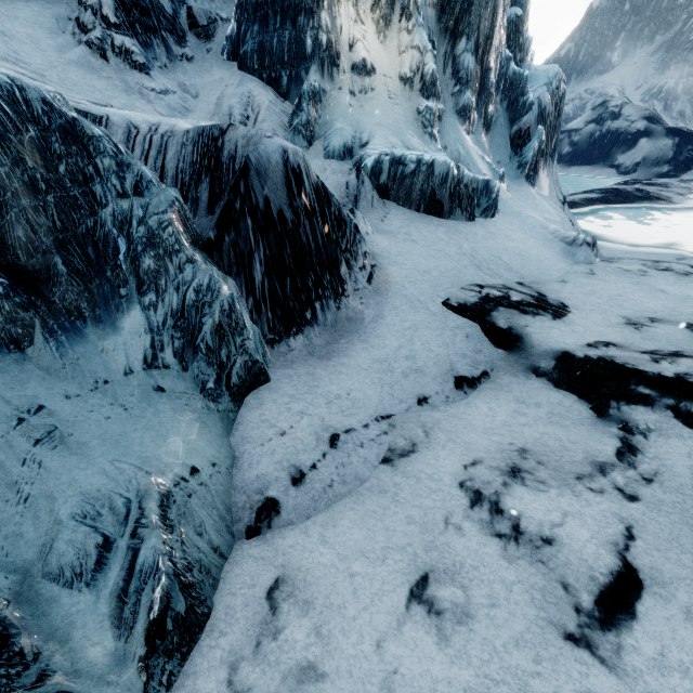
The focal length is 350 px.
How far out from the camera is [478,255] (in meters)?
8.56

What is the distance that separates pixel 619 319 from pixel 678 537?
4.66m

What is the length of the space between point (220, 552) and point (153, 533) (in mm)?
791

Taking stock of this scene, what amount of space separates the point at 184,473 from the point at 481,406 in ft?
12.6

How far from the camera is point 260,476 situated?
3689 mm

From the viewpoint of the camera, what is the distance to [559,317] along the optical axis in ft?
21.6

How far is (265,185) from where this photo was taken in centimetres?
454

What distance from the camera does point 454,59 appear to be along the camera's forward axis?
11.9m

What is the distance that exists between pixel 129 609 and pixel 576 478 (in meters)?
4.28

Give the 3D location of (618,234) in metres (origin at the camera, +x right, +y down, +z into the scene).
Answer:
(12.03, -4.95, 15.30)

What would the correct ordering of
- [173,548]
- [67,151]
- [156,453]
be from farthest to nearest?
[67,151] → [156,453] → [173,548]

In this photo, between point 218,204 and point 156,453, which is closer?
point 156,453

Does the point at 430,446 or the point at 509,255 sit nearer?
the point at 430,446

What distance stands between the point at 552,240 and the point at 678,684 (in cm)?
1042

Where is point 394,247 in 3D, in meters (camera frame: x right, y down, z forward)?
(1.08, -2.22, 7.76)

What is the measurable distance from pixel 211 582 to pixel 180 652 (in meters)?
0.50

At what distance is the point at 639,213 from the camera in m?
19.1

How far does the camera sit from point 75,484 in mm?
2691

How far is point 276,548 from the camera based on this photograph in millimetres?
3348

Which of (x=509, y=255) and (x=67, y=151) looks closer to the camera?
(x=67, y=151)

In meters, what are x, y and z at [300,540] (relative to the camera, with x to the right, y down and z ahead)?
(-0.45, 1.91, 3.40)

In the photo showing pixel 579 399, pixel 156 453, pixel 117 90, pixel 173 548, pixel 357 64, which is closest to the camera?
pixel 173 548

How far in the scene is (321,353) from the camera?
536 cm
